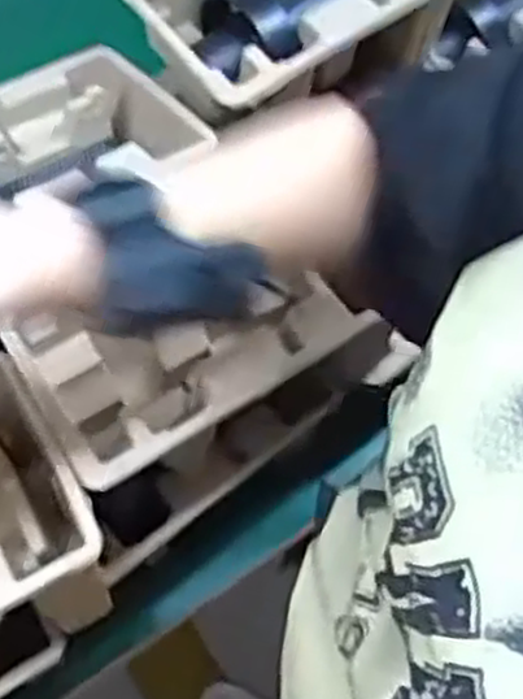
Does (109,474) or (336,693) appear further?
(109,474)

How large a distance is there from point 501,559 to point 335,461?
40.4cm

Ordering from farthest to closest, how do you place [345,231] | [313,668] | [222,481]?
[222,481]
[313,668]
[345,231]

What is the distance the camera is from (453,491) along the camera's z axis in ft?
1.017

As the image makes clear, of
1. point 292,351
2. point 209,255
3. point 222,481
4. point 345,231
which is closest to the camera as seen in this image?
point 209,255

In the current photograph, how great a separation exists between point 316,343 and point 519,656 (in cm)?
27.4

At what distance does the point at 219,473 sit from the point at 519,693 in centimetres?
35.1

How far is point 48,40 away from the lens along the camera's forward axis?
146.1 centimetres

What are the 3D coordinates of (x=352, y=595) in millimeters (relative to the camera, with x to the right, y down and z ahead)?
(39, 107, 431)

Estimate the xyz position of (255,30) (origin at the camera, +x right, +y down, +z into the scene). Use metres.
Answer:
(-0.005, -0.224, 0.649)

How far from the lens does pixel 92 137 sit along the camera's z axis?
2.130 feet

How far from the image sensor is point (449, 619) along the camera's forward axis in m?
0.307

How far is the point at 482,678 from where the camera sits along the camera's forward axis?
0.293 meters

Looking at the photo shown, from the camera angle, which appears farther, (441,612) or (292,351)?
(292,351)

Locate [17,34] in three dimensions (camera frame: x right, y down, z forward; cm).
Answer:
(-37.9, -49.0, 140.9)

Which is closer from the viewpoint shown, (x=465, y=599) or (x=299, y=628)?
(x=465, y=599)

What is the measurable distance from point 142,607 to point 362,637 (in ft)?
1.018

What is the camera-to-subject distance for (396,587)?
0.343m

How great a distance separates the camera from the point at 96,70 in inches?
25.93

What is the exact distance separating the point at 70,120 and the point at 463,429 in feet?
1.413

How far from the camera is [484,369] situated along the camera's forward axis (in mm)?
304

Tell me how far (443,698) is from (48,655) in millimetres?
340

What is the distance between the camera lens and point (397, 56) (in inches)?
27.91
